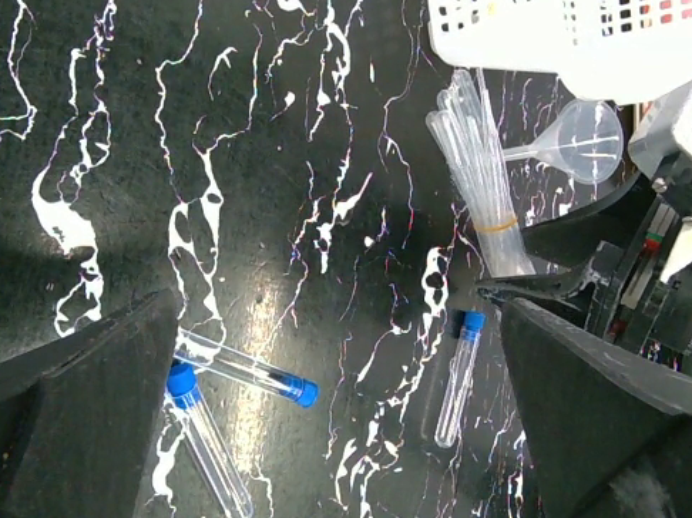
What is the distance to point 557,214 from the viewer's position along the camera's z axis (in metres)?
0.441

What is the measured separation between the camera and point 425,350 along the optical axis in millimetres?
351

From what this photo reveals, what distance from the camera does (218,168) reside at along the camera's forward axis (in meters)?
0.254

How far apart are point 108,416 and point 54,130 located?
0.482 ft

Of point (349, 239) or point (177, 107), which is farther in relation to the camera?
point (349, 239)

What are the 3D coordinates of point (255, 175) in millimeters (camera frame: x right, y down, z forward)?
(-44, -40, 267)

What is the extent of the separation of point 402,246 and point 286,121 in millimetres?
105

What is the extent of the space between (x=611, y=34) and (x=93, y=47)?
0.393m

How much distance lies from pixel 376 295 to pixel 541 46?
15.7 centimetres

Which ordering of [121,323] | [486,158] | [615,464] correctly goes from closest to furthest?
[615,464] < [121,323] < [486,158]

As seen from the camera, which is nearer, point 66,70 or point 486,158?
point 66,70

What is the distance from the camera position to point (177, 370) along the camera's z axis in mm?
242

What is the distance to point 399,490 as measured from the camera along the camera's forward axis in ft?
1.129

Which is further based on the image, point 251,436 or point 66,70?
point 251,436

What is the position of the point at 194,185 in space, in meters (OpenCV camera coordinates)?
(-0.068, -0.033, 0.247)

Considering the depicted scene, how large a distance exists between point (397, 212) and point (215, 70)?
13.4 centimetres

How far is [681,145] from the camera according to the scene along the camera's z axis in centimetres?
20.2

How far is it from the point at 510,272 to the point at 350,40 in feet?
0.575

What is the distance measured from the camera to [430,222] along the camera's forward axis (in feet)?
1.138

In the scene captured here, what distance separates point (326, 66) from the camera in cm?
29.0

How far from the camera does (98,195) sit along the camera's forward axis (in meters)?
0.222

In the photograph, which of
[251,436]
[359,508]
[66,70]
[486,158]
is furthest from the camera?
[486,158]

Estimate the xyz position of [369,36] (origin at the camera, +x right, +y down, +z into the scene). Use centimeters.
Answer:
(1.3, -12.6, 30.7)
